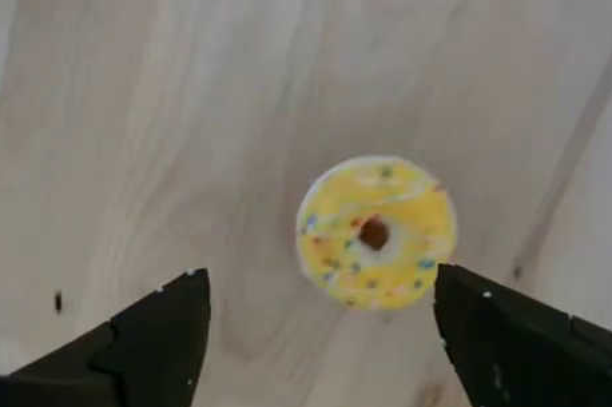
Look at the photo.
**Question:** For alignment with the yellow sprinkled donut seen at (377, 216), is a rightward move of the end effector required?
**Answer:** yep

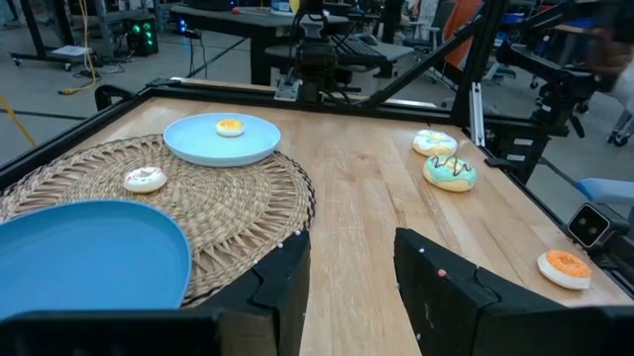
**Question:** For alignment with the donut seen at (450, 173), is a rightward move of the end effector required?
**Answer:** yep

